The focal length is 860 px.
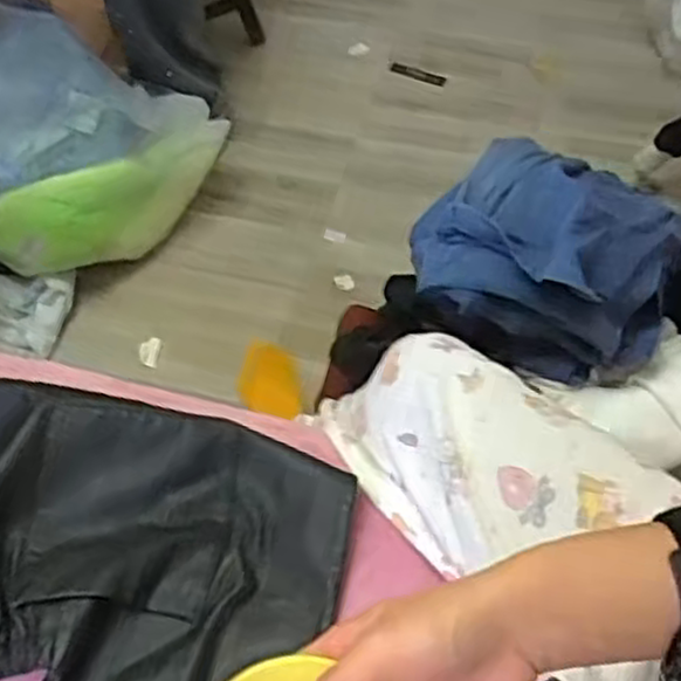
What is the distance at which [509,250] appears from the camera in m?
0.85

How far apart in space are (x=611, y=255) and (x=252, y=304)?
66.0cm

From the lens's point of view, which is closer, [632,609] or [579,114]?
[632,609]

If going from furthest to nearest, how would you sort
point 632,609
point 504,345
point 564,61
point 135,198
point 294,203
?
point 564,61 → point 294,203 → point 135,198 → point 504,345 → point 632,609

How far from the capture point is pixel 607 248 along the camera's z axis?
0.84 meters

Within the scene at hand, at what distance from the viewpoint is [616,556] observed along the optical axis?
41.4 centimetres

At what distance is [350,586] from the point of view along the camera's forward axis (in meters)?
0.66

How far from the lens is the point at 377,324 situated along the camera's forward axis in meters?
0.92

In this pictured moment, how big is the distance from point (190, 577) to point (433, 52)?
1305mm

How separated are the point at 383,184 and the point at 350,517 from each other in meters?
0.90

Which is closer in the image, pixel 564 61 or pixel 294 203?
pixel 294 203

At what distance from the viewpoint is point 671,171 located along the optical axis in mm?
1418

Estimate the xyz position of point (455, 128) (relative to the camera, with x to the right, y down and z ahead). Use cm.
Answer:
(21.0, -38.8, 154.3)

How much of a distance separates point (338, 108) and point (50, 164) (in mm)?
580

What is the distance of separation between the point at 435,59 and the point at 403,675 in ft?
4.82

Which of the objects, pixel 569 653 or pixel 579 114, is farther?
pixel 579 114

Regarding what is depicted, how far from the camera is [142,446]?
686 mm

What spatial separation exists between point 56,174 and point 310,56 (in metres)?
0.66

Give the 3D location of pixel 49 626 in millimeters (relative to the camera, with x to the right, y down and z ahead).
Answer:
(-199, 194, 607)

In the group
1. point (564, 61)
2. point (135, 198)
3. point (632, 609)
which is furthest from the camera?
point (564, 61)

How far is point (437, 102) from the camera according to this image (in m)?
1.59

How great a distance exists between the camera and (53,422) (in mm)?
676

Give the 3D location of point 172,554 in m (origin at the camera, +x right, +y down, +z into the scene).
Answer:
(-0.124, 0.157, 0.653)
